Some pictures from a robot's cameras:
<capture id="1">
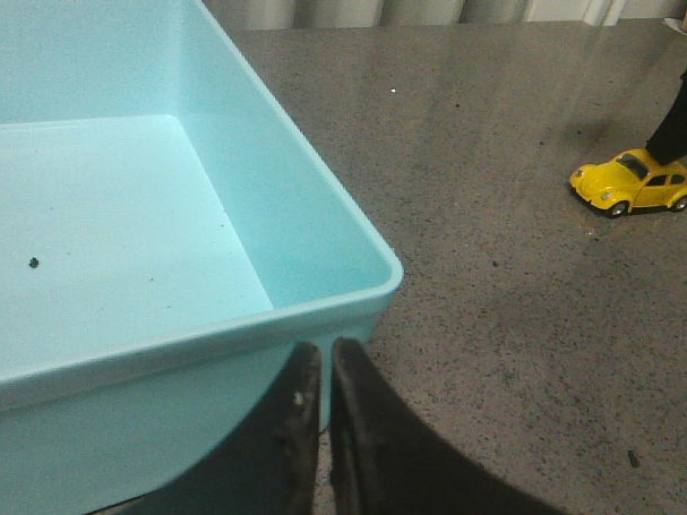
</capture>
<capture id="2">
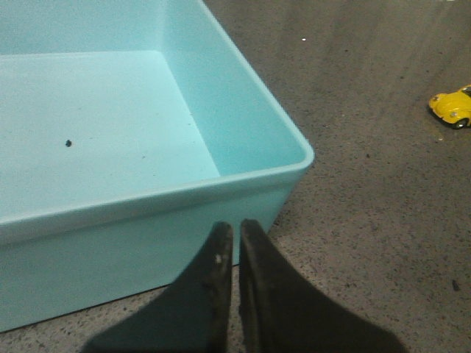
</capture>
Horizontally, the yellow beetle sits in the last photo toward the right.
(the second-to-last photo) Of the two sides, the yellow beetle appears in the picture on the right.
